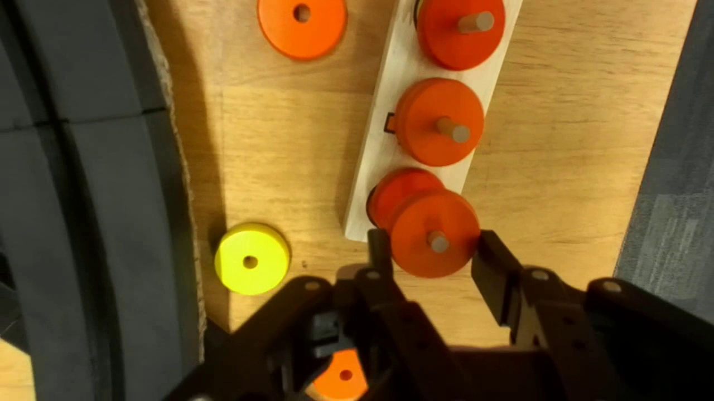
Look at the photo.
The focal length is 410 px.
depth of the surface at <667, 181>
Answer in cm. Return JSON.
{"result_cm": 130.0}
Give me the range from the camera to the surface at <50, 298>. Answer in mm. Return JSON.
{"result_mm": 163}
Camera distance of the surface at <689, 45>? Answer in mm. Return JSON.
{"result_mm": 1159}
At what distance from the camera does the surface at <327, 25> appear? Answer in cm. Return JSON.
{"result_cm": 17.8}
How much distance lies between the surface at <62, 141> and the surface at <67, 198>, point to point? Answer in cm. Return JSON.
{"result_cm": 2.1}
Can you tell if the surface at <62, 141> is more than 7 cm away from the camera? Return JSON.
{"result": true}
